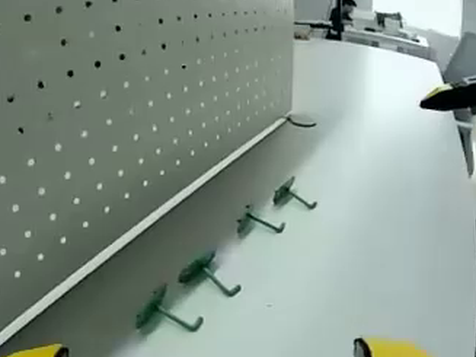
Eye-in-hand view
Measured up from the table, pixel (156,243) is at 0.000 m.
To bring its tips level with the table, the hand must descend 0.101 m.
